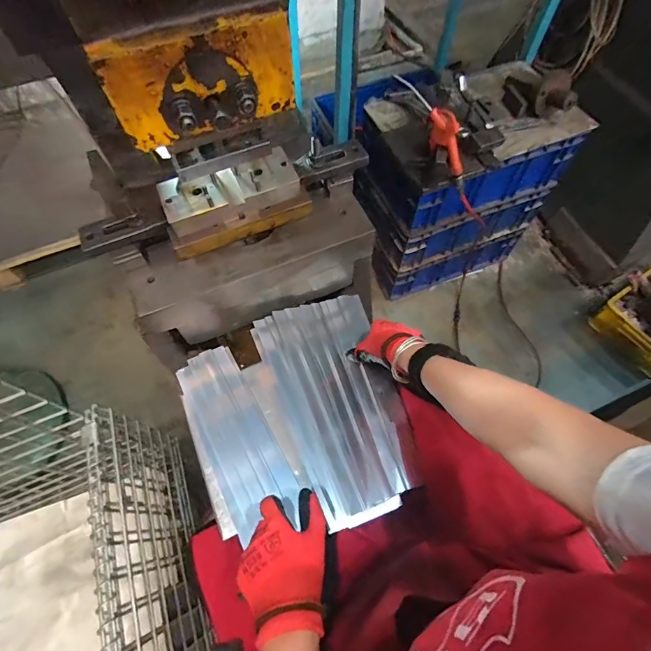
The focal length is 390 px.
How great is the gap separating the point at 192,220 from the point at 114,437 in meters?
0.425

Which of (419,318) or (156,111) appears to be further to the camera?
(419,318)

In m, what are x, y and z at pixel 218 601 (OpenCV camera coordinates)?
(-0.148, 0.379, 0.536)

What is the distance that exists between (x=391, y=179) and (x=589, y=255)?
2.483 feet

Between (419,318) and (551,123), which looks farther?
(419,318)

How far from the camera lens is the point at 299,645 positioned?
0.325 m

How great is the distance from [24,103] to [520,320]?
1.798m

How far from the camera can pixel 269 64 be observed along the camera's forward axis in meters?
0.363

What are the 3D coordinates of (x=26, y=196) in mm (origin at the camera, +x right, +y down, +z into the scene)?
(-932, -401, 1212)

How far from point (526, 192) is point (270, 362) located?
2.875 feet

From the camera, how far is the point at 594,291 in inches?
50.75

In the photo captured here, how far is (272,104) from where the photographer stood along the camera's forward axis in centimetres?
39.6

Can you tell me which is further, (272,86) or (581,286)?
(581,286)

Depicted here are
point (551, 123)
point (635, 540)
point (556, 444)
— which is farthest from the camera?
point (551, 123)

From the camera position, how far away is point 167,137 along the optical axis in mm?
380

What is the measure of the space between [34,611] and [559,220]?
1.757 meters

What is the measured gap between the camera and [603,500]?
266mm

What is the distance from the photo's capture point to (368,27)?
166.6cm

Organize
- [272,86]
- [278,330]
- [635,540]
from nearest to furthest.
[635,540]
[272,86]
[278,330]

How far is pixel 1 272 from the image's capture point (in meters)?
1.194

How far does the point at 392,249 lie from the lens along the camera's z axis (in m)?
1.139

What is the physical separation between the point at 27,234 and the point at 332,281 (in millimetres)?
1118

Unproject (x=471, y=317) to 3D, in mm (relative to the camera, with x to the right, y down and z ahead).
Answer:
(460, -25, 1230)
